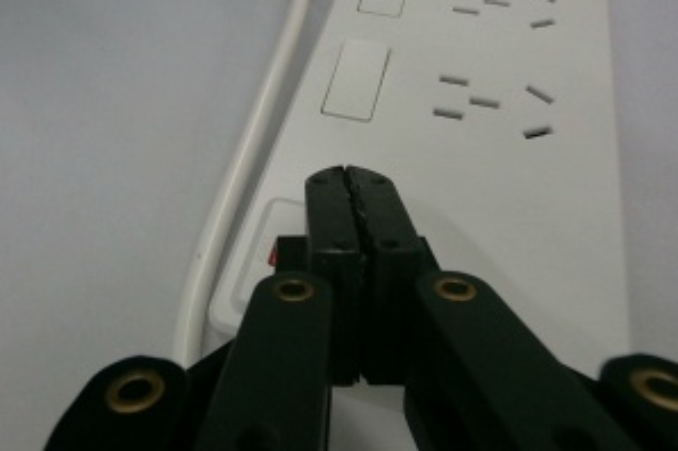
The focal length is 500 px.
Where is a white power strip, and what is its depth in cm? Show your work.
Pixel: (453, 96)
Edge pixels: (278, 138), (615, 138)
Size in the image = 615 - 278 = 337 px
Real size ≈ 8.6 cm
Depth = focal length * real size / size in the image = 500 * 8.6 / 337 = 12.8 cm
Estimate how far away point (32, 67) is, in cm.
18.4
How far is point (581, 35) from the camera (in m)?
0.147
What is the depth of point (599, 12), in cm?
15.2
